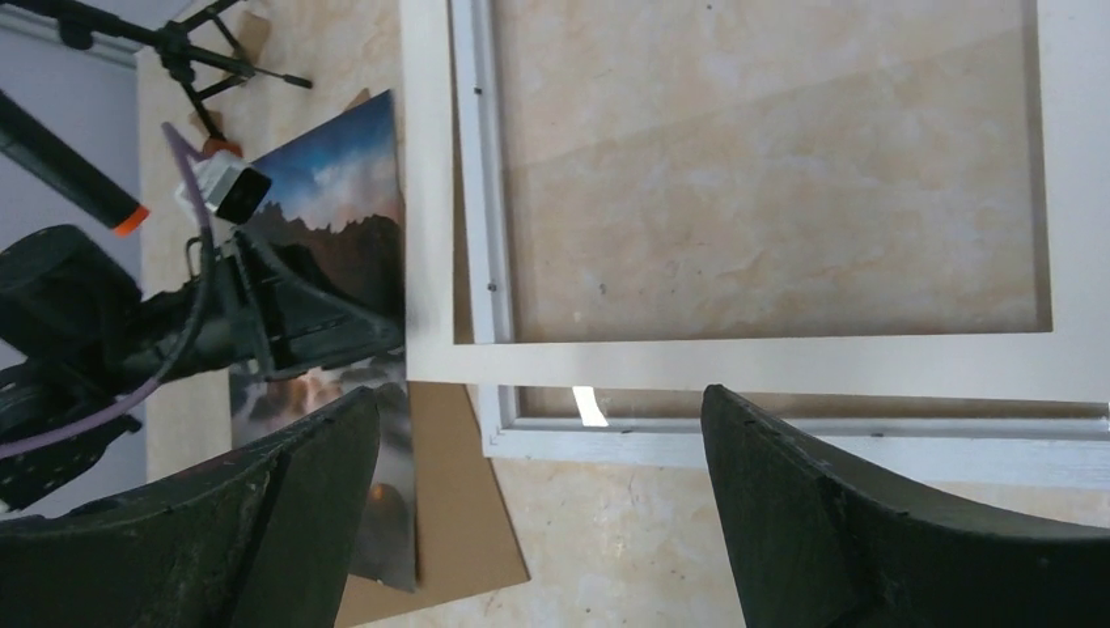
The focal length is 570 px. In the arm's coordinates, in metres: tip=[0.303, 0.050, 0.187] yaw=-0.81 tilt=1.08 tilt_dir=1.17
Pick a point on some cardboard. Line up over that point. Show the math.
Cardboard: at (467, 550)
Where the gripper would land: (745, 378)
Error right in the picture ≈ -0.199 m
Error up in the picture ≈ -0.127 m
Picture right, in the arm's axes = (cos(yaw), sin(yaw)) = (cos(-0.81), sin(-0.81)) = (0.689, -0.724)
Picture up, in the arm's axes = (-sin(yaw), cos(yaw)) = (0.724, 0.689)
Move = error right × picture right + error up × picture up = -0.199 × (0.689, -0.724) + (-0.127) × (0.724, 0.689) = (-0.229, 0.057) m
Target = tip + move = (0.303, 0.050) + (-0.229, 0.057) = (0.074, 0.107) m
Length of the move = √((-0.229)² + 0.057²) = 0.236 m
Lined up before the move (within 0.02 m)? 0.236 ≥ 0.02, so no
